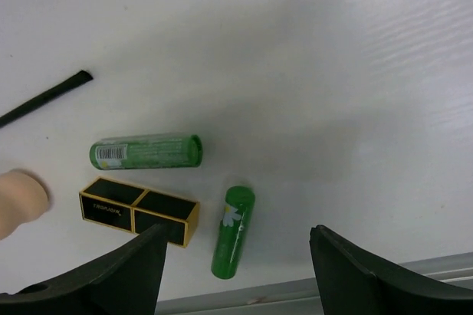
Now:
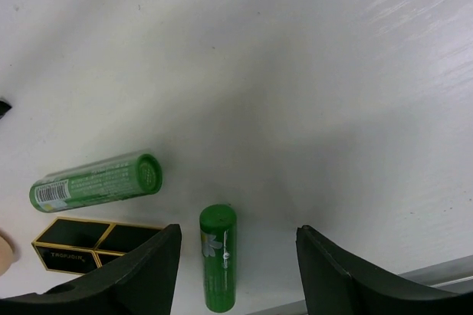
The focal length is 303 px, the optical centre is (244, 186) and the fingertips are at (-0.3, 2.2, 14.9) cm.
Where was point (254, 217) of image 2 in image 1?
[270, 198]
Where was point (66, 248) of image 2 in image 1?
[108, 201]
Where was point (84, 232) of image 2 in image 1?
[123, 192]
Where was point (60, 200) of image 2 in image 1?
[116, 159]
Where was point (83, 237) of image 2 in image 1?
[123, 195]
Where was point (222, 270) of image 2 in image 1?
[234, 241]
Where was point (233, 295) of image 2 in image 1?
[236, 266]
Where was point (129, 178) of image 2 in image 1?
[181, 150]
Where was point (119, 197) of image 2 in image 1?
[167, 165]
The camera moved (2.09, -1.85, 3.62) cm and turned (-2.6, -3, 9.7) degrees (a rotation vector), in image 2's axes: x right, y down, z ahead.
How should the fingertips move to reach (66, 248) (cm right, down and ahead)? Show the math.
Match in image 1: (108, 201)
Lens distortion: small
With the camera's turn undone = (108, 201) rotated by (2.6, 3, -9.7) degrees = (130, 208)
Disparity in x = 130 − 66 = 64 px
Pixels from centre = 130 − 244 = -114 px
Depth = (focal length × move right − pixels from centre × move ahead) / disparity = (303 × 2.09 − (-114) × 3.62) / 64 = (633.27 − (-412.68)) / 64 = 1045.95 / 64 = 16.3 cm
Right of the camera ≈ -9.7 cm
Down from the camera ≈ 3.4 cm
Offset = (right, down, depth) − fingertips = (-9.7, 3.4, 16.3) − (-0.3, 2.2, 14.9) = (-9.4, 1.2, 1.4) cm
Between the fingers? no
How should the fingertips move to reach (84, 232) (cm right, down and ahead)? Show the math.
Match in image 1: (123, 192)
Lens distortion: small
With the camera's turn undone = (123, 192) rotated by (2.6, 3, -9.7) degrees = (143, 197)
Disparity in x = 143 − 84 = 59 px
Pixels from centre = 143 − 244 = -101 px
Depth = (focal length × move right − pixels from centre × move ahead) / disparity = (303 × 2.09 − (-101) × 3.62) / 59 = (633.27 − (-365.62)) / 59 = 998.89 / 59 = 16.9 cm
Right of the camera = (x − centre x) × depth / focal length = (84 − 244) × 16.9 / 303 = -8.9 cm
Down from the camera = (y − centre y) × depth / focal length = (232 − 186) × 16.9 / 303 = 2.6 cm
Offset = (right, down, depth) − fingertips = (-8.9, 2.6, 16.9) − (-0.3, 2.2, 14.9) = (-8.6, 0.4, 2.0) cm
Between the fingers? no
